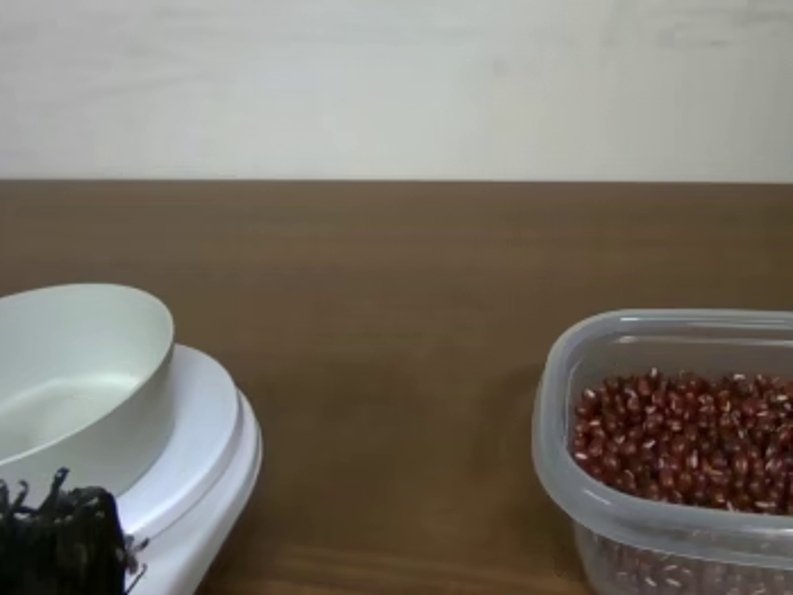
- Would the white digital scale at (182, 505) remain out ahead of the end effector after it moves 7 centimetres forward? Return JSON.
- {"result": true}
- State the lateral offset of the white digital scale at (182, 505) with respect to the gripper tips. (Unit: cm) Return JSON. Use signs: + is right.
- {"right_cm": -11.8}
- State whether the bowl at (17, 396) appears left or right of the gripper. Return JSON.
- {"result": "left"}
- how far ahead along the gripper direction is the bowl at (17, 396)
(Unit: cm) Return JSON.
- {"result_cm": 19.9}
